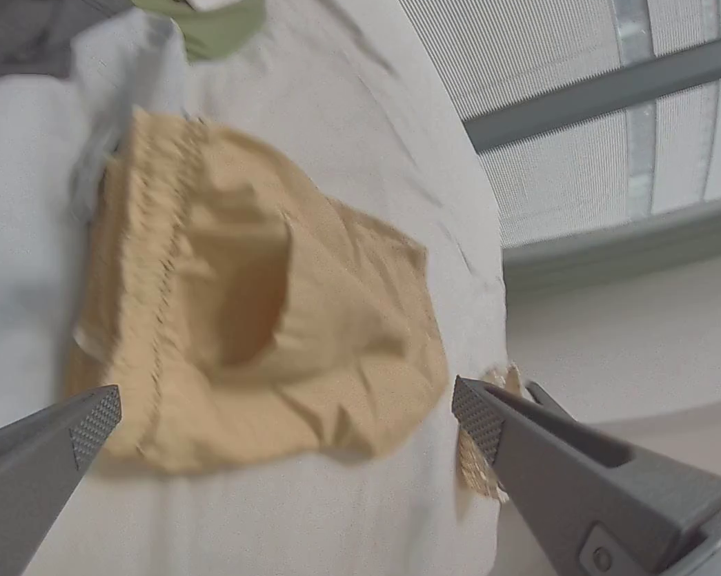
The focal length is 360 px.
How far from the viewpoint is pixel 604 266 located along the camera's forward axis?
69.36 inches

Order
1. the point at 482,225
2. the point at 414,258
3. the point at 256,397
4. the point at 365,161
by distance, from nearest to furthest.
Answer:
the point at 256,397, the point at 365,161, the point at 414,258, the point at 482,225

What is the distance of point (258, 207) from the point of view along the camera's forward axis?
16.6 cm

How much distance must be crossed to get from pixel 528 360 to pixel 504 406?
2.086 metres

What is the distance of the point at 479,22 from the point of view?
3.301 feet

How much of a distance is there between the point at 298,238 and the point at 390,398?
9.87 inches

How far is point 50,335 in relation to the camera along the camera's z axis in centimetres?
12.3

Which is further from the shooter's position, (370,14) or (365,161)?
(370,14)

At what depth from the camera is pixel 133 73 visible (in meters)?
0.142

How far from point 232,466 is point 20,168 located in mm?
223

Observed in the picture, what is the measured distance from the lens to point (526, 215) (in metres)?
1.697

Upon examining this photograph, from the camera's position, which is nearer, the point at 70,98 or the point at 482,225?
the point at 70,98

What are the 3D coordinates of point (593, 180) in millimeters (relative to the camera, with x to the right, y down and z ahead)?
(1061, -424, 1456)

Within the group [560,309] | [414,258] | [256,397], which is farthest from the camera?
[560,309]

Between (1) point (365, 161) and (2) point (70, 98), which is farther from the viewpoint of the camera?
(1) point (365, 161)

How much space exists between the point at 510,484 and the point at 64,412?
106mm

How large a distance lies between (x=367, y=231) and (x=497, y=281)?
0.927 metres

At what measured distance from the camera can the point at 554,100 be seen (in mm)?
1223

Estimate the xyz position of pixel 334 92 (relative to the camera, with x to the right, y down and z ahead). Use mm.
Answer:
(-25, -235, 390)

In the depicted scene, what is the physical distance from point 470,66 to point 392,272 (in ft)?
3.714

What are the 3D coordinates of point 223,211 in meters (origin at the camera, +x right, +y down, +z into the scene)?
(-0.064, -0.035, 0.157)

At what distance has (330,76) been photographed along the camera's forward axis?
1.269ft

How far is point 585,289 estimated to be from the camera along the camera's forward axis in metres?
1.903
